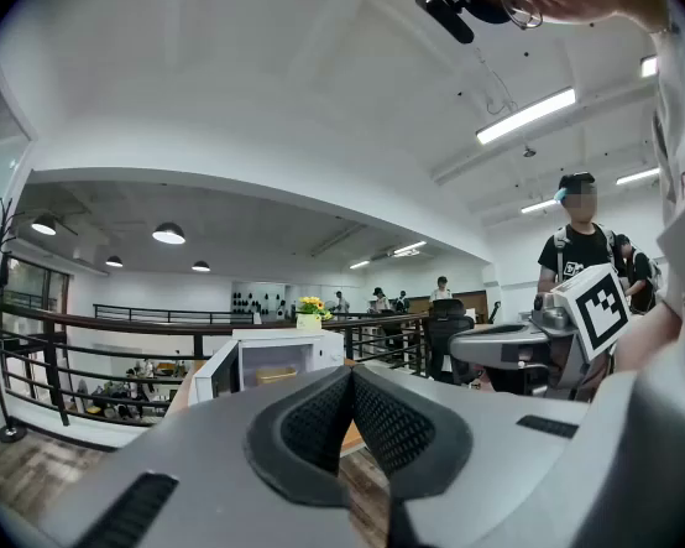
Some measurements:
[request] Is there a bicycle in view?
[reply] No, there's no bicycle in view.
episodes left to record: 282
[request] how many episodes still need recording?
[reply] There are 282 episodes left to record.
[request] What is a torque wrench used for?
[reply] It tightens a bolt or nut to a set torque.
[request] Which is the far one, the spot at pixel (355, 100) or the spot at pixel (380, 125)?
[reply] Looking at the spot at pixel (355, 100) and the spot at pixel (380, 125), the one further back is the spot at pixel (380, 125).
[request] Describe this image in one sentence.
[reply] A wide-angle view over a gripper with black textured fingers shows an open white microwave by a railing, with several people in a bright, white-walled room.
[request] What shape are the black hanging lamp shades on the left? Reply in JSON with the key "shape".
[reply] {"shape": "dome"}
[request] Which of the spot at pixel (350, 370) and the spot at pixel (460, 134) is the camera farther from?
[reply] Between the spot at pixel (460, 134) and the spot at pixel (350, 370), the one that lies farther from the camera is the spot at pixel (460, 134).
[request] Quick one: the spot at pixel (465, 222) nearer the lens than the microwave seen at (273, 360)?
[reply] no
